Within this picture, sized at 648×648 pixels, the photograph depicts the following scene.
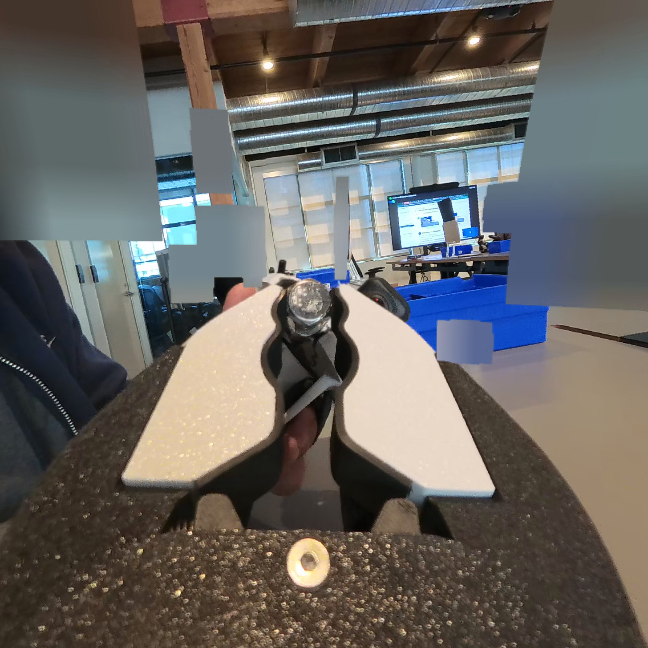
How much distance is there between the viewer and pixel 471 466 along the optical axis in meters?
0.071

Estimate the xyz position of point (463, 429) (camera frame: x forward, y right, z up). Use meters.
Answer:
(0.078, 0.029, -0.022)

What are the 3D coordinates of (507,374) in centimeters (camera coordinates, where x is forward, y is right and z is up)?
(48.1, 23.5, -6.5)

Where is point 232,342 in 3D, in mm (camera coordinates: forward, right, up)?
(96, -25, -5)

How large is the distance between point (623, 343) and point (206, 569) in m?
0.655

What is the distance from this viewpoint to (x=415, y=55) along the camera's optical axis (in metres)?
4.374

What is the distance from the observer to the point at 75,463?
0.210 feet

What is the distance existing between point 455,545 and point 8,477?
0.988ft

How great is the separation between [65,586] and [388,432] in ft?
0.188

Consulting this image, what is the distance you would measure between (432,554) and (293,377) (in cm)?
17.9

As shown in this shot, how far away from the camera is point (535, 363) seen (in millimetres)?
504

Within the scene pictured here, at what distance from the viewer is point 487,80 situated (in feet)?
15.439

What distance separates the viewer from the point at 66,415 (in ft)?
0.956

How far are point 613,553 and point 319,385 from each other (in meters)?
0.186

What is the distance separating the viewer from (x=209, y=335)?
0.321ft

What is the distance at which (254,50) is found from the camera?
156.61 inches

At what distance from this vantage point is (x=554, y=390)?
414 millimetres
